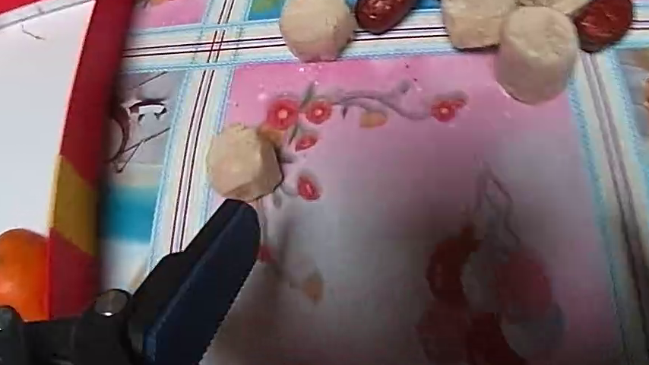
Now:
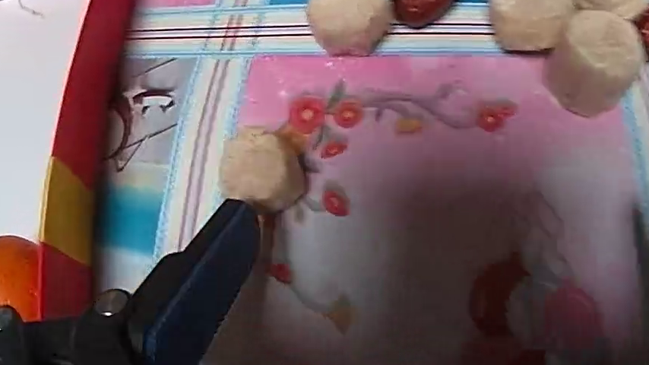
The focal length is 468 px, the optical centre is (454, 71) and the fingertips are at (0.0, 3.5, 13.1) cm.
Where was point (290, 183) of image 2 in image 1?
[267, 173]
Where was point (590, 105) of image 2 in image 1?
[532, 92]
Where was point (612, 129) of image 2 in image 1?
[558, 114]
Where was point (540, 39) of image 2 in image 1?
[485, 37]
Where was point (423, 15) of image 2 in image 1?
[382, 22]
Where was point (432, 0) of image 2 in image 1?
[388, 7]
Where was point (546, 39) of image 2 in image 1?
[490, 36]
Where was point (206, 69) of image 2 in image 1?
[194, 79]
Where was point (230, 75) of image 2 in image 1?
[215, 84]
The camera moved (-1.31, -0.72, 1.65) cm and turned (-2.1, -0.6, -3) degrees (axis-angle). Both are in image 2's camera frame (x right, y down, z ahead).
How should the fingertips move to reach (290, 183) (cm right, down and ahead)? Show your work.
In image 1: (267, 173)
Lens distortion: large, but it mostly cancels out here
Corrected for the turn = (267, 173) rotated by (2.1, 0.6, 3) degrees = (269, 145)
Parallax in y = 145 − 183 = -38 px
Pixels from centre = 145 − 71 = 74 px
Depth = (focal length × move down − pixels from centre × move ahead) ÷ parallax = (468 × (-0.72) − 74 × 1.65) ÷ (-38) = (-336.96 − 122.1) ÷ (-38) = -459.06 ÷ (-38) = 12.1 cm
Right of the camera ≈ -4.5 cm
Down from the camera ≈ 3.1 cm
From the fingertips = (right, down, depth) − fingertips = (-4.5, 3.1, 12.1) − (0.0, 3.5, 13.1) = (-4.5, -0.4, -1.0) cm
Between the fingers? maybe
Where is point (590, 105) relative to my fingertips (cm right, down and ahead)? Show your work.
In image 1: (532, 92)
Lens distortion: small
Corrected for the turn = (532, 92) rotated by (2.1, 0.6, 3) degrees = (536, 79)
Parallax in x = 536 − 590 = -54 px
Pixels from centre = 536 − 454 = 82 px
Depth = (focal length × move right − pixels from centre × move ahead) ÷ parallax = (468 × (-1.31) − 82 × 1.65) ÷ (-54) = (-613.08 − 135.3) ÷ (-54) = -748.38 ÷ (-54) = 13.9 cm
Right of the camera = (x − centre x) × depth ÷ focal length = (590 − 454) × 13.9 ÷ 468 = 4.0 cm
Down from the camera = (y − centre y) × depth ÷ focal length = (105 − 71) × 13.9 ÷ 468 = 1.0 cm
From the fingertips = (right, down, depth) − fingertips = (4.0, 1.0, 13.9) − (0.0, 3.5, 13.1) = (4.0, -2.5, 0.8) cm
Between the fingers? no
